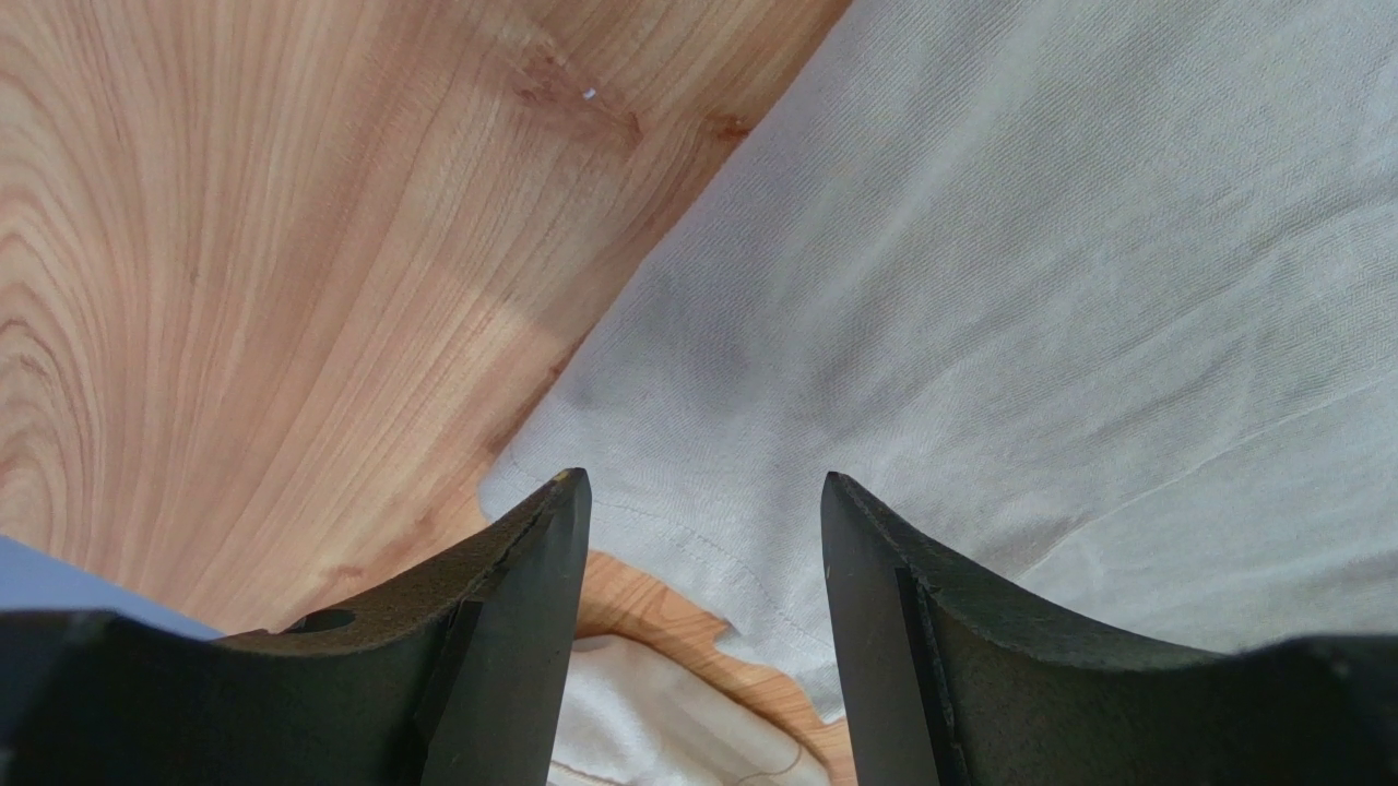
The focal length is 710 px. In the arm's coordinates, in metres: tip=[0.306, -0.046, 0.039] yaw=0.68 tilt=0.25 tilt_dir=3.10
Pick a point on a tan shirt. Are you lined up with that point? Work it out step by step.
Tan shirt: at (1017, 296)
Where the gripper would land: (730, 397)
Offset right in the image ≈ 0.057 m
Offset up in the image ≈ 0.036 m
Image right, in the arm's axes = (cos(yaw), sin(yaw)) = (cos(0.68), sin(0.68)) = (0.778, 0.629)
Image up, in the arm's axes = (-sin(yaw), cos(yaw)) = (-0.629, 0.778)
Move = offset right × image right + offset up × image up = 0.057 × (0.778, 0.629) + 0.036 × (-0.629, 0.778) = (0.022, 0.064) m
Target = tip + move = (0.306, -0.046) + (0.022, 0.064) = (0.328, 0.018) m
Distance to move = √(0.022² + 0.064²) = 0.068 m
Lined up (within 0.02 m)? 0.068 ≥ 0.02, so no
